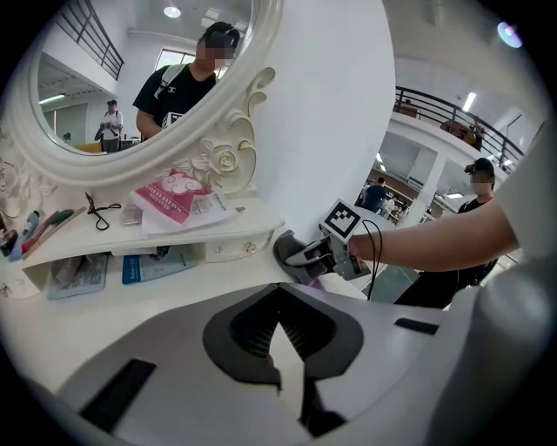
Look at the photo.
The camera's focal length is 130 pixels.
i need the depth for the spot at (314, 283)
Measure in mm.
Answer: Roughly 291 millimeters.
Need the farther of the spot at (385, 253) and the spot at (170, 143) from the camera.
Answer: The spot at (385, 253).
What distance is there between the spot at (314, 283) and the spot at (385, 253)? Measure in mm.
Answer: Roughly 175 millimeters.
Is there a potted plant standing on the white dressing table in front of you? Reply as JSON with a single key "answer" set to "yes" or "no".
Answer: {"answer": "no"}
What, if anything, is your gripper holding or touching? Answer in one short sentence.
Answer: The gripper doesn't appear to be holding anything.
How far off is the spot at (229, 225) from whoever took this picture? Measure in mm.
Answer: Roughly 236 millimeters.
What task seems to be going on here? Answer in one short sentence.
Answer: Someone seems to be using hand-held grippers to handle or tidy items on a white dressing table.
